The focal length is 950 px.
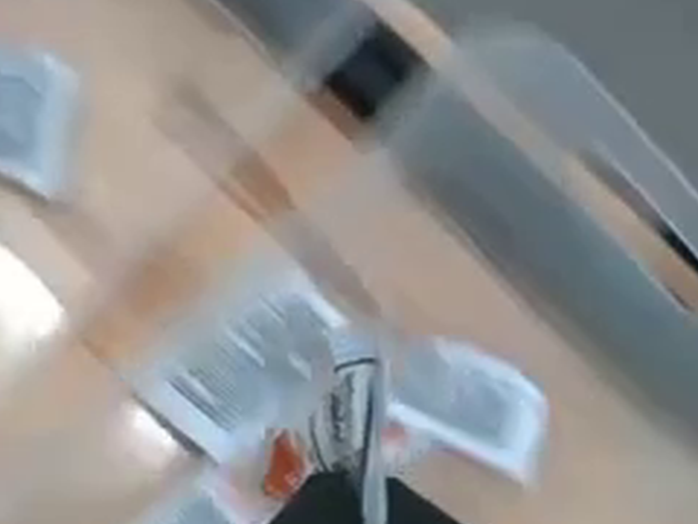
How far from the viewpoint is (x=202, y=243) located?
28.4 cm

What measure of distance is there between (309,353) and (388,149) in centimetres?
6.7

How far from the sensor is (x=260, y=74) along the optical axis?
30.3 cm

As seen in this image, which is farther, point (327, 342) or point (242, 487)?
point (327, 342)

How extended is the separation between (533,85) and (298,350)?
0.10m

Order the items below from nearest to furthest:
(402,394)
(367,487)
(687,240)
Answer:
1. (367,487)
2. (687,240)
3. (402,394)

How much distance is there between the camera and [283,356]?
278 mm

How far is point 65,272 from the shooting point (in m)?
0.27

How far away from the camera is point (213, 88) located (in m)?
0.30

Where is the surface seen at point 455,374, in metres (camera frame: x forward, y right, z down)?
(0.286, 0.031, 0.034)

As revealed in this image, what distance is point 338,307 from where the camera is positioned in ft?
0.95

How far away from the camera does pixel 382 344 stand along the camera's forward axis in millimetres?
286

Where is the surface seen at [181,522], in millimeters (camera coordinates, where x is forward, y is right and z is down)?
(254, -47, 72)

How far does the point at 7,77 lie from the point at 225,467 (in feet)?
0.41

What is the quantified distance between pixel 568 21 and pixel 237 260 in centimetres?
115.7

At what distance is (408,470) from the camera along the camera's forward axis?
0.904ft

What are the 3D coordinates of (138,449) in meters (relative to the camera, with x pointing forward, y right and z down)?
(0.260, -0.060, 0.053)

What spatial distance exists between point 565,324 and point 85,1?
7.06 inches

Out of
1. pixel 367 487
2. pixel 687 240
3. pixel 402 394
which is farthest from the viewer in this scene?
pixel 402 394

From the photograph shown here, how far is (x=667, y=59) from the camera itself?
138.0cm

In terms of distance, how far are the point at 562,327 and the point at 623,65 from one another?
1.13 metres

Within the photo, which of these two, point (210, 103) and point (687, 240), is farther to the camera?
point (210, 103)

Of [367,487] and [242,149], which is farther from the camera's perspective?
[242,149]
